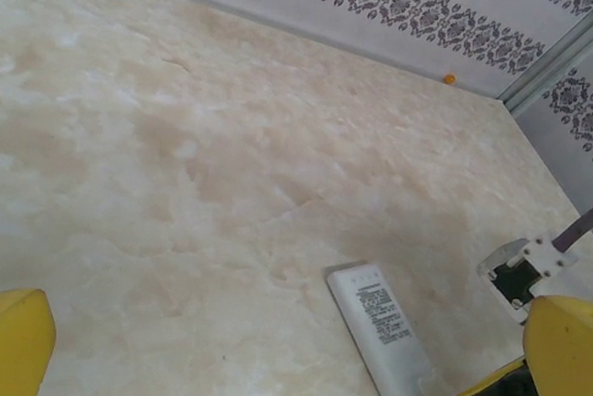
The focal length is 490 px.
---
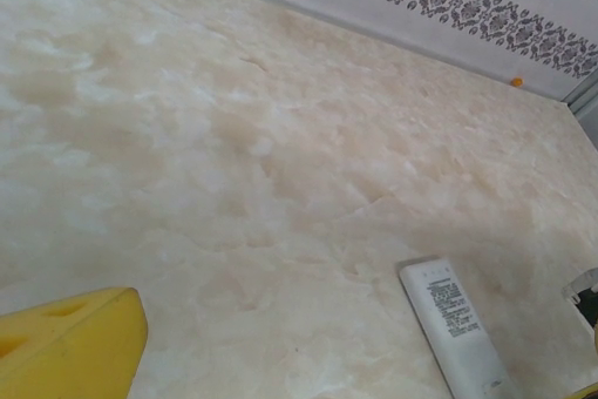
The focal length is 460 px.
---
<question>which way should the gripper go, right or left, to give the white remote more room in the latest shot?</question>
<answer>Left</answer>
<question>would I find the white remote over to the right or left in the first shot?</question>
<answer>Right</answer>
